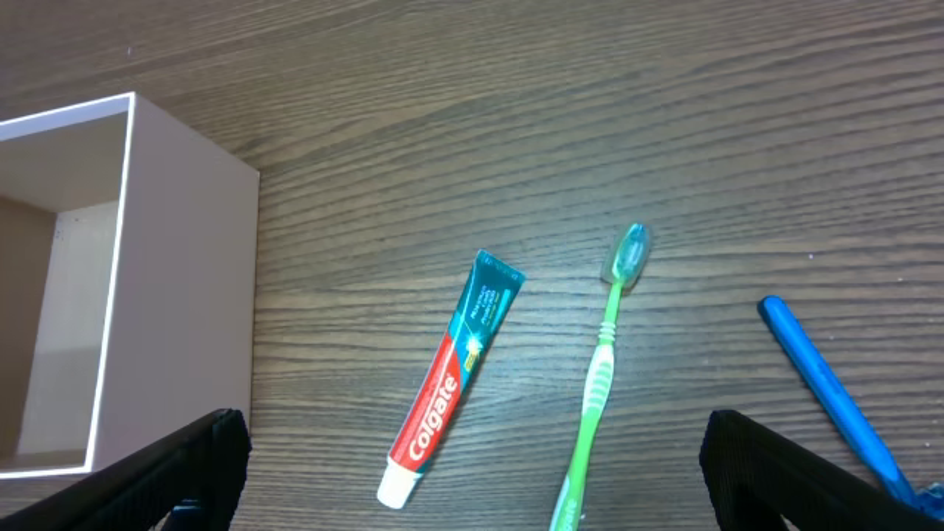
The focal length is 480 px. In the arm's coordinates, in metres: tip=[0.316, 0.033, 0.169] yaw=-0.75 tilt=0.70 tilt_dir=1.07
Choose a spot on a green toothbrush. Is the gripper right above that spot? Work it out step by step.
Green toothbrush: at (624, 264)
Spot straight below the gripper: (533, 404)
Error right in the picture ≈ 0.051 m
Error up in the picture ≈ 0.072 m
Picture right, in the arm's axes = (cos(yaw), sin(yaw)) = (cos(-0.75), sin(-0.75)) = (0.732, -0.682)
Picture up, in the arm's axes = (-sin(yaw), cos(yaw)) = (0.682, 0.732)
Move = error right · picture right + error up · picture up = 0.051 · (0.732, -0.682) + 0.072 · (0.682, 0.732) = (0.086, 0.018) m
Goal = tip + move = (0.316, 0.033) + (0.086, 0.018) = (0.402, 0.051) m
Distance to move = √(0.086² + 0.018²) = 0.088 m
Lined up (within 0.02 m)? 0.088 ≥ 0.02, so no
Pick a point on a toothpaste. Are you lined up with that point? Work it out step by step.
Toothpaste: at (493, 285)
Spot straight below the gripper: (533, 404)
Error right in the picture ≈ -0.021 m
Error up in the picture ≈ 0.065 m
Picture right, in the arm's axes = (cos(yaw), sin(yaw)) = (cos(-0.75), sin(-0.75)) = (0.732, -0.682)
Picture up, in the arm's axes = (-sin(yaw), cos(yaw)) = (0.682, 0.732)
Move = error right · picture right + error up · picture up = -0.021 · (0.732, -0.682) + 0.065 · (0.682, 0.732) = (0.029, 0.062) m
Goal = tip + move = (0.316, 0.033) + (0.029, 0.062) = (0.345, 0.095) m
Distance to move = √(0.029² + 0.062²) = 0.068 m
Lined up (within 0.02 m)? 0.068 ≥ 0.02, so no
